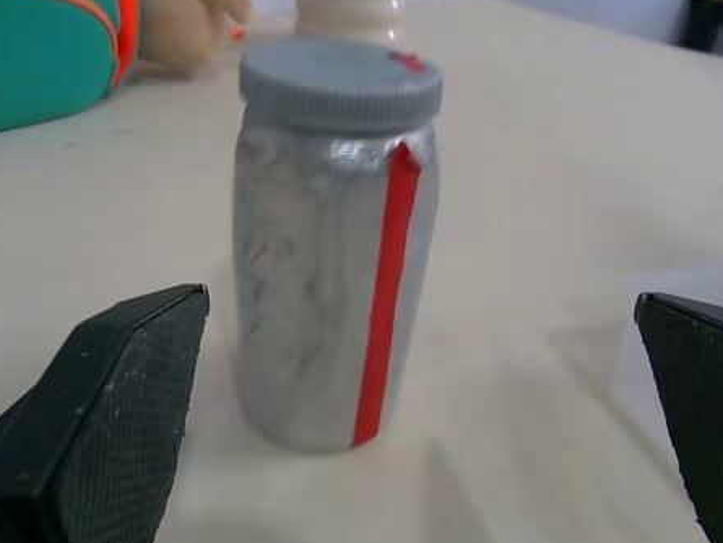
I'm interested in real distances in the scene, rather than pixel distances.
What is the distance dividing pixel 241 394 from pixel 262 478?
2.8 centimetres

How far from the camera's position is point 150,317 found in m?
0.083

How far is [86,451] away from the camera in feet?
0.209

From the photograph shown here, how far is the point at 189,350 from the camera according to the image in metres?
0.096

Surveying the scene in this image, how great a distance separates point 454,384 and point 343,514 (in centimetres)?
6.5

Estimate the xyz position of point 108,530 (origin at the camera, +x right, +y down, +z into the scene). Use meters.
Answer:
(-0.027, 0.027, 0.068)

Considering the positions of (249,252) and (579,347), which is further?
(579,347)

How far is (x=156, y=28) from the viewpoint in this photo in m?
0.453

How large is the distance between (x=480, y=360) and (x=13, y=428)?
7.33 inches

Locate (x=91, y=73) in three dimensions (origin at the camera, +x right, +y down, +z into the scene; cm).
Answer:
(-16.9, -12.4, 40.2)

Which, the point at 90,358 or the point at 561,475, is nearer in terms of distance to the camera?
the point at 90,358

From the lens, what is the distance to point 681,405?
88mm

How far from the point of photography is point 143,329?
0.260ft

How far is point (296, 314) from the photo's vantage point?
0.161m

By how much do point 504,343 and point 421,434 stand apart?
59 mm

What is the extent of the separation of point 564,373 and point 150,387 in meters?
0.181

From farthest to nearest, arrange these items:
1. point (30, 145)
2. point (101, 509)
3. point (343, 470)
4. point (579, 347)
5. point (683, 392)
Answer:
point (30, 145)
point (579, 347)
point (343, 470)
point (683, 392)
point (101, 509)

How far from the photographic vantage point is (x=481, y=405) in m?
0.212

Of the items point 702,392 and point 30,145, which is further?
point 30,145

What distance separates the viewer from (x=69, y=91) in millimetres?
394

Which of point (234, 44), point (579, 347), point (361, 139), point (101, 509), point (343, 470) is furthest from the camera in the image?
point (234, 44)

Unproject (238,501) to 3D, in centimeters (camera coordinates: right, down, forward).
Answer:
(-3.4, 6.3, 17.4)

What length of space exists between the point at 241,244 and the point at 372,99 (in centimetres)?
5.2
